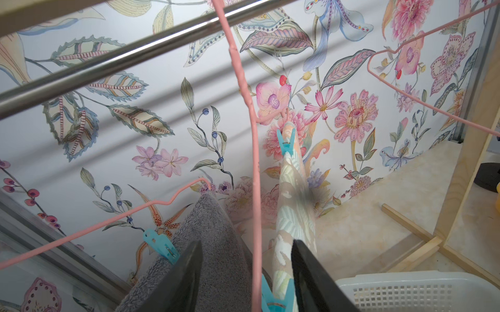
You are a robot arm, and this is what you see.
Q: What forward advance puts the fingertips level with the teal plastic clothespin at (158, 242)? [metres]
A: roughly 0.070m
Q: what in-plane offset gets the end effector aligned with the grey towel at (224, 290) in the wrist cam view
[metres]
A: left by 0.037m, then down by 0.228m
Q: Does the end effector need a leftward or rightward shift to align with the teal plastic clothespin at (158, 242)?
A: left
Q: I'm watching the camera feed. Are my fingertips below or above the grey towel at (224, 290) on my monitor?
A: above
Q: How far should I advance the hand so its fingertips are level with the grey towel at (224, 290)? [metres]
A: roughly 0.096m
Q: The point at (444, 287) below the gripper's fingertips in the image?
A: yes
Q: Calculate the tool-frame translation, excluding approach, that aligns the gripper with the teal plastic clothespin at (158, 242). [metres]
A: left by 0.100m, then down by 0.085m
